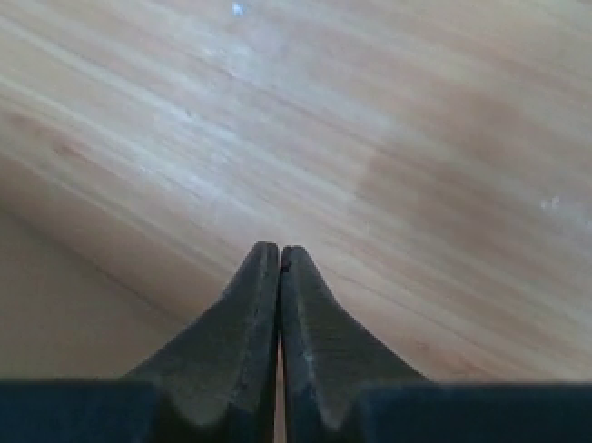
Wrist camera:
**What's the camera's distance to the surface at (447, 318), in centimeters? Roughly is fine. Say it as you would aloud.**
Nineteen centimetres

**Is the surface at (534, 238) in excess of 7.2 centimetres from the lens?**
Yes

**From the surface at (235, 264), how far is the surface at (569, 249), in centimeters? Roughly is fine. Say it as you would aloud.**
Nine centimetres

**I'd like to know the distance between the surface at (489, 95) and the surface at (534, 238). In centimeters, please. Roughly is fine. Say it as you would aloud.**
Four centimetres

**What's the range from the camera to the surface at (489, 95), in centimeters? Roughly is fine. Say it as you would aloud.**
Seventeen centimetres

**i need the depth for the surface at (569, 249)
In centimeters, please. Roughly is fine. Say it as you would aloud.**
Eighteen centimetres

